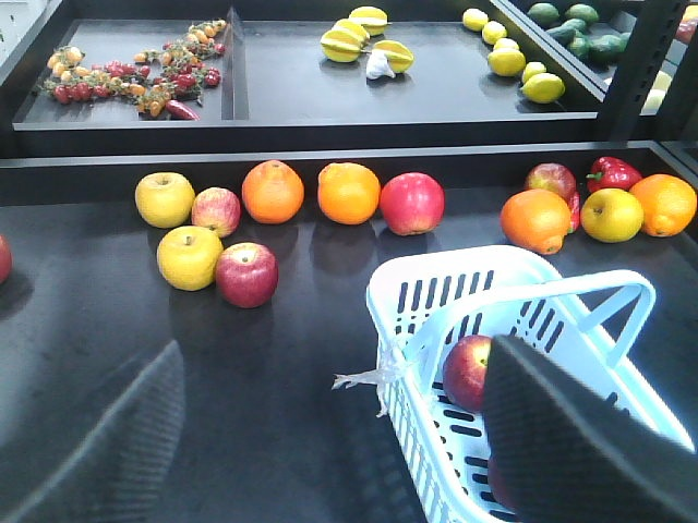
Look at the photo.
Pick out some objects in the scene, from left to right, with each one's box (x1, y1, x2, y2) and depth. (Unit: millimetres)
- yellow apple: [135, 172, 195, 229], 743 mm
- yellow apple: [157, 226, 224, 291], 659 mm
- red chili pepper: [165, 100, 200, 120], 1019 mm
- red apple: [191, 187, 241, 238], 740 mm
- red apple: [216, 242, 279, 308], 639 mm
- orange fruit: [241, 160, 304, 224], 762 mm
- orange fruit: [317, 162, 381, 224], 766 mm
- white plastic basket: [366, 245, 694, 523], 577 mm
- red apple: [380, 172, 445, 235], 752 mm
- red apple: [443, 335, 491, 413], 547 mm
- yellow lemon: [462, 8, 489, 32], 1449 mm
- yellow lemon: [481, 21, 507, 45], 1381 mm
- yellow lemon: [488, 48, 526, 76], 1229 mm
- orange fruit: [500, 188, 571, 255], 741 mm
- yellow lemon: [521, 72, 565, 104], 1136 mm
- red apple: [524, 162, 577, 202], 828 mm
- yellow apple: [580, 188, 643, 243], 774 mm
- red chili pepper: [587, 157, 642, 193], 861 mm
- orange fruit: [629, 173, 697, 236], 789 mm

